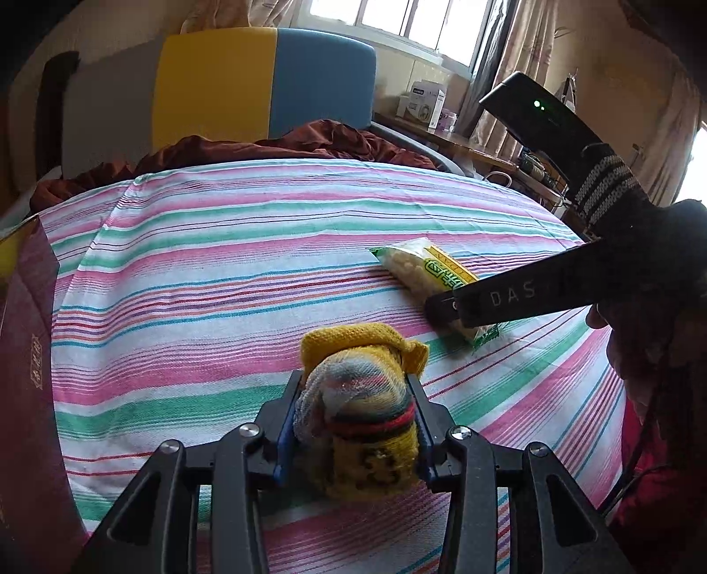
Question: What distance separates pixel (302, 326) from the rolled yellow sock at (363, 406)?
Answer: Approximately 8 centimetres.

Question: I want to know how far the rolled yellow sock at (363, 406) is from the camera.
Answer: Approximately 7 centimetres.

Question: Tell me the distance between the camera and pixel (303, 494).
Answer: Approximately 9 centimetres.

Question: camera distance: pixel (302, 326) less than pixel (260, 466)? (Y/N)
Answer: N.

Question: Quick one: how much further out is pixel (343, 126) than pixel (132, 305)?
Answer: Approximately 39 centimetres.

Question: the depth at pixel (517, 332)?
Answer: Approximately 19 centimetres.

Question: In this picture, how far from the camera is pixel (474, 258)?
Answer: Approximately 25 centimetres.

